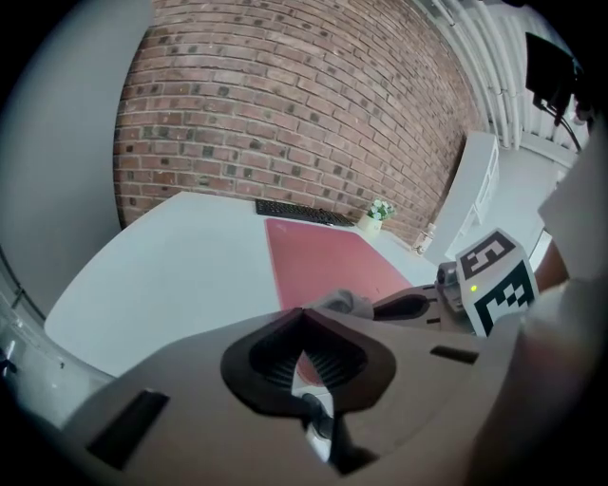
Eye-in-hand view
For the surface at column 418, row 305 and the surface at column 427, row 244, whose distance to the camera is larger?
surface at column 427, row 244
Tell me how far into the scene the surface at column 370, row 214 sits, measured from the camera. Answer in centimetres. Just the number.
65.9
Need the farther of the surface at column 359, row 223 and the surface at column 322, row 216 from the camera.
surface at column 359, row 223
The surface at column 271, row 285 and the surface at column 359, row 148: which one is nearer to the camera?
surface at column 271, row 285
